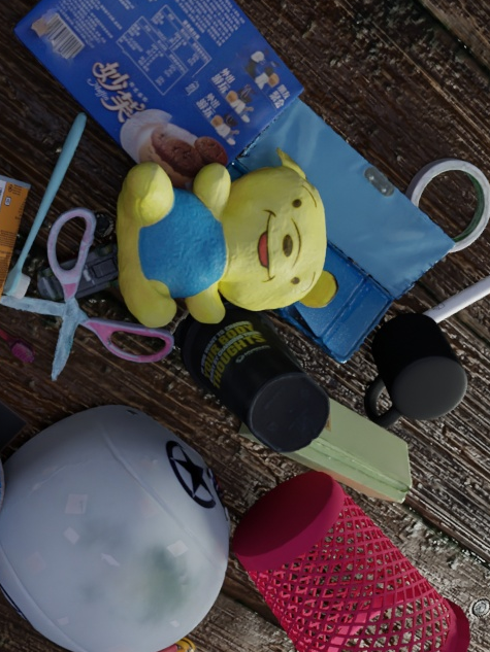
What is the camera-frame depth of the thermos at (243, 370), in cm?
85.7
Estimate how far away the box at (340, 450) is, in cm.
99.6
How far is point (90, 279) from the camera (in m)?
0.860
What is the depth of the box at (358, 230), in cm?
92.7
